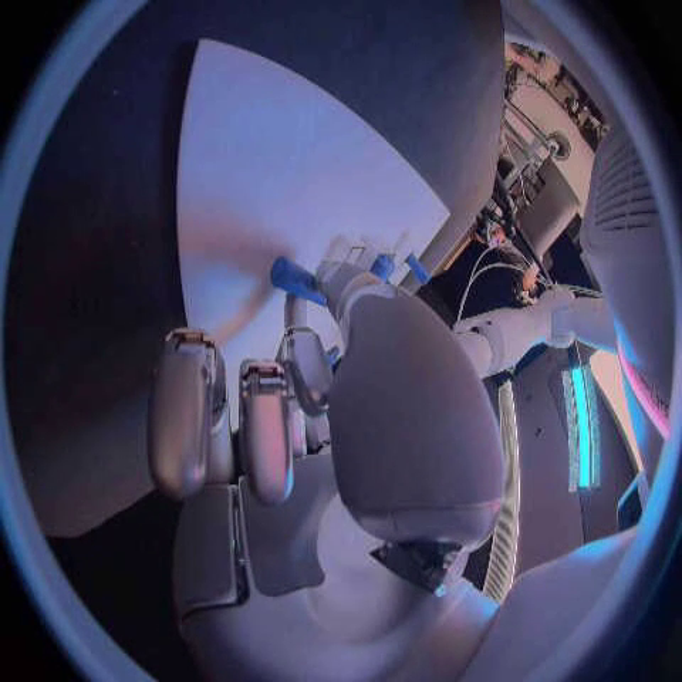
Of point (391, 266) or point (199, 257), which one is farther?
point (391, 266)

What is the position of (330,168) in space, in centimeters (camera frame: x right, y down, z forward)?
(-0.4, -7.6, 9.1)

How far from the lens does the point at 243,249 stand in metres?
0.09

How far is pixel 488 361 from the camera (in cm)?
31.7

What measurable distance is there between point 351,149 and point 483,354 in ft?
1.23

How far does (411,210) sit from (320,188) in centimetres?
13.8

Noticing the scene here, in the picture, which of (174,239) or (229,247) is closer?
(174,239)

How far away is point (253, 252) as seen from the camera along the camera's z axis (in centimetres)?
9.8

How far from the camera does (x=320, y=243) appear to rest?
13.3cm

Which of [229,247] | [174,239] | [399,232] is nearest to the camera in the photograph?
[174,239]

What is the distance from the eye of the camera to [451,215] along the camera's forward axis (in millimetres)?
301

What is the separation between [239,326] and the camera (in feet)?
0.43

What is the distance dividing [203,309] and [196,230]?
43 mm

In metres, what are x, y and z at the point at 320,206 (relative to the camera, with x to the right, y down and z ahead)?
(-0.010, -0.066, 0.108)

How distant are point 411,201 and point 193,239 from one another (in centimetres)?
19.3

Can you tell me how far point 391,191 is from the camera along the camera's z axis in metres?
0.14

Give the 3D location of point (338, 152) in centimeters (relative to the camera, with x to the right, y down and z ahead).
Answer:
(0.1, -8.2, 8.6)

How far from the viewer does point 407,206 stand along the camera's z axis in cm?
17.5

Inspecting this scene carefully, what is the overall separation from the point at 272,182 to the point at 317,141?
0.03 metres

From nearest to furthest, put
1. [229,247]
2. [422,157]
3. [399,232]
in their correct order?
[229,247]
[422,157]
[399,232]

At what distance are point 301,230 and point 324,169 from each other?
0.03 meters

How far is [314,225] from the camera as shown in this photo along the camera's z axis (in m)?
0.12

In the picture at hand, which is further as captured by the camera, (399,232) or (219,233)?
(399,232)
